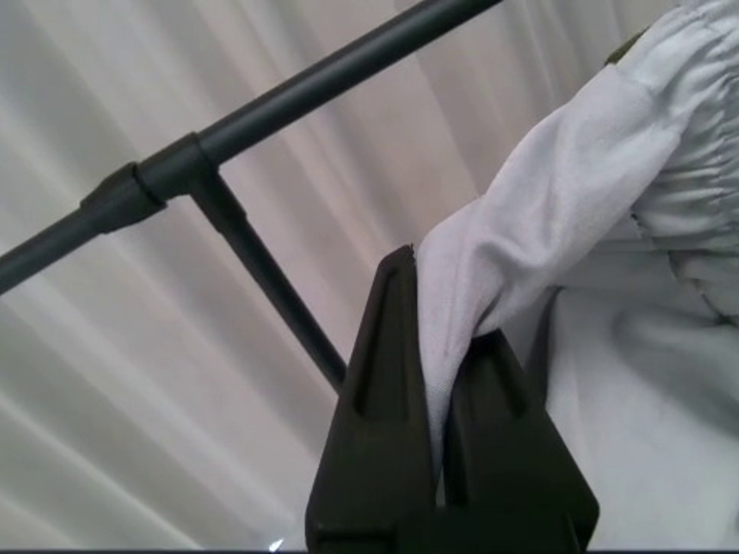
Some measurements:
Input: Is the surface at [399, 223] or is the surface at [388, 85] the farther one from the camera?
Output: the surface at [399, 223]
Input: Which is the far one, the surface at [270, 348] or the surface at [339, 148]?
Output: the surface at [270, 348]
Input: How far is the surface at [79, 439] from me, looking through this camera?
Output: 1069 mm
